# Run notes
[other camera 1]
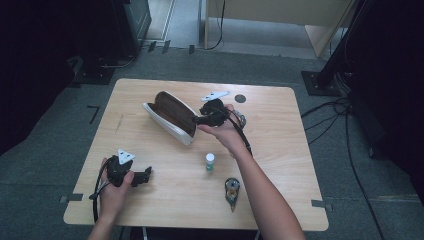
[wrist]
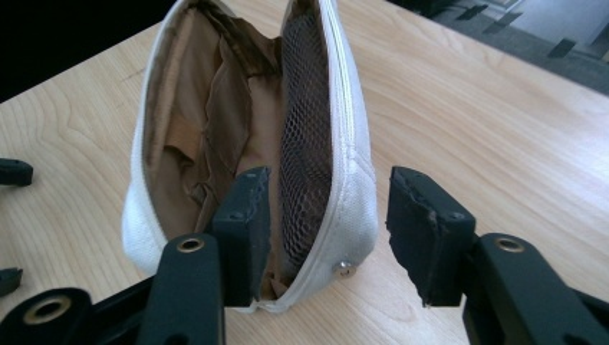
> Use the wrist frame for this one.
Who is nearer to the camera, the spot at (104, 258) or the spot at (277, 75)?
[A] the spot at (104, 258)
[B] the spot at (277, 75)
A
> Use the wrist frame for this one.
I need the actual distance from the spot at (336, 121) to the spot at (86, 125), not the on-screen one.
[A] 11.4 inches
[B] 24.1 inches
A
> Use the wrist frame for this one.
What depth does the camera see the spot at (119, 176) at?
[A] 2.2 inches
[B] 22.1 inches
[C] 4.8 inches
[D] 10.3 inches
D
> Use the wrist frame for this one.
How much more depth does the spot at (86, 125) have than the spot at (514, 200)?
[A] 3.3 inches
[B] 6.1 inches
A
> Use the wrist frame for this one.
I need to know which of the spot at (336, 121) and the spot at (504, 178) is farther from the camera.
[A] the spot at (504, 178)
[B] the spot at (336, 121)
A
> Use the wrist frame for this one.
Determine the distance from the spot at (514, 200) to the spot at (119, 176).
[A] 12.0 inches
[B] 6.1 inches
A
